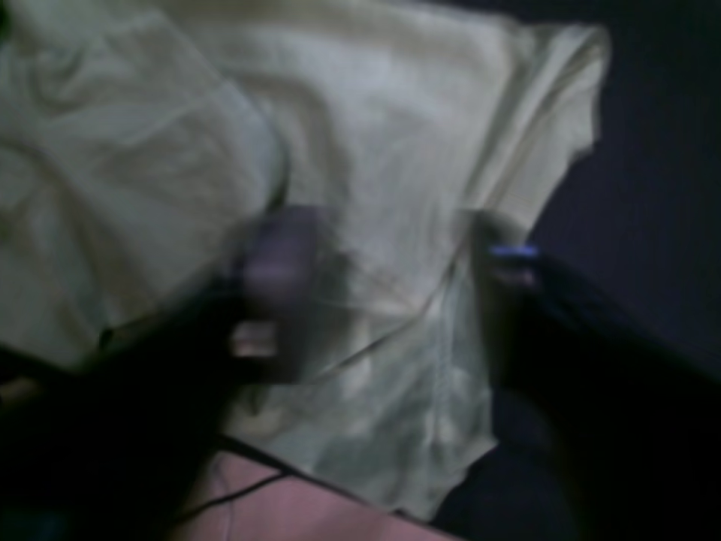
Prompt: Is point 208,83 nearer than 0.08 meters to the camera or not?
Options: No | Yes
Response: No

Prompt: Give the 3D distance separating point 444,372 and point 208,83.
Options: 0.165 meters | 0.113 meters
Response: 0.165 meters

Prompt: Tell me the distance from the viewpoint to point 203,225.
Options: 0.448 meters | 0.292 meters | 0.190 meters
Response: 0.190 meters

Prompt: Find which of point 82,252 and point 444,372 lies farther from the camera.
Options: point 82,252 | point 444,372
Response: point 82,252

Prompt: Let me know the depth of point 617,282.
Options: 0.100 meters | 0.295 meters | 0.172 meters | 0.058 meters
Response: 0.172 meters

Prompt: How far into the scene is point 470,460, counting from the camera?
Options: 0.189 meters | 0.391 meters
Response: 0.189 meters

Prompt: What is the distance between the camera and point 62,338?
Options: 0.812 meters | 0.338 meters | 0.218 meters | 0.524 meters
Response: 0.218 meters

